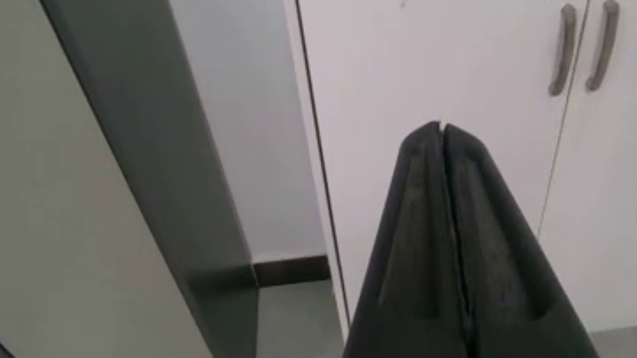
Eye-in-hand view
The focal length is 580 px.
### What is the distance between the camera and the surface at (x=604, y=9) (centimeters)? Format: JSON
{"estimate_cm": 49.8}

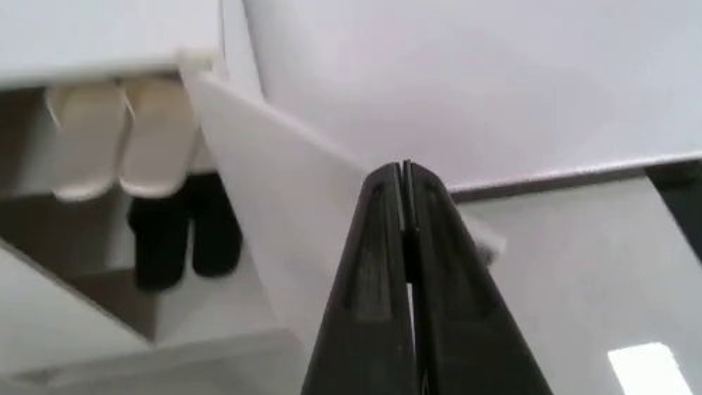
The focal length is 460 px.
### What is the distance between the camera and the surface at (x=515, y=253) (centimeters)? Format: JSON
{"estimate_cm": 115.2}

